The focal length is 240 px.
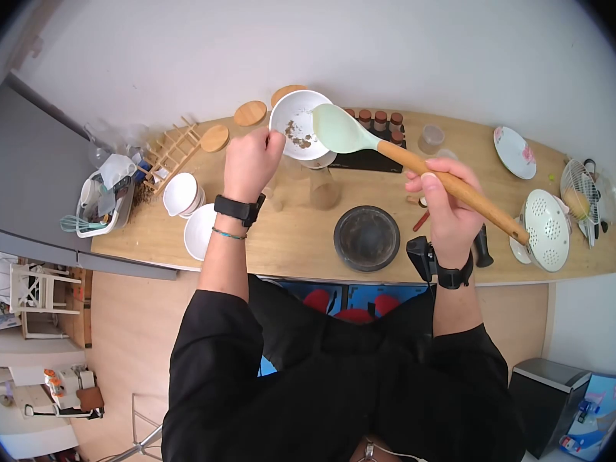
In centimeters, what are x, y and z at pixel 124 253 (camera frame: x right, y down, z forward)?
(-66.8, 7.3, 67.1)

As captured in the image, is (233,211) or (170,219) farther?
(170,219)

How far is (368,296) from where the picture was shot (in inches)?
42.04

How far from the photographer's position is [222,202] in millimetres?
311

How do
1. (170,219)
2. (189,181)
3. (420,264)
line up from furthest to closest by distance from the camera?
(170,219) → (189,181) → (420,264)

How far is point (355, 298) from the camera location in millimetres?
1098

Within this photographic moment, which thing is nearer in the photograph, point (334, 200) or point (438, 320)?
point (438, 320)

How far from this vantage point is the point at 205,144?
56.5 cm

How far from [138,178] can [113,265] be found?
3.092 ft

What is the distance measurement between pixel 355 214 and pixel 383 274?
166mm

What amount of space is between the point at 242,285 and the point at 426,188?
0.923 feet

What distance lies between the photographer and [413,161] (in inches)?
8.47

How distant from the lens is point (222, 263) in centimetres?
31.0

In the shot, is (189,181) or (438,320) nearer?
(438,320)

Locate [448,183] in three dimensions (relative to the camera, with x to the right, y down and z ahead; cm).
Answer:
(12.8, -4.4, 18.5)

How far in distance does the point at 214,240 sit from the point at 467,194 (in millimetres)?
312

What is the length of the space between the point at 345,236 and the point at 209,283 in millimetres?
309

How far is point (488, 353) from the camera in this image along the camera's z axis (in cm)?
24.6

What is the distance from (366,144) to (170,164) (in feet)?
2.506

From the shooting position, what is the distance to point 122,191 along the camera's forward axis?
61.2 cm

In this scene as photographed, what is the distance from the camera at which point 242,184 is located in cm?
30.5

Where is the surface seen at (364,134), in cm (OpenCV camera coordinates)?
(6.6, -11.2, 25.4)

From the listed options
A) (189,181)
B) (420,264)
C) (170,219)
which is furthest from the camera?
(170,219)
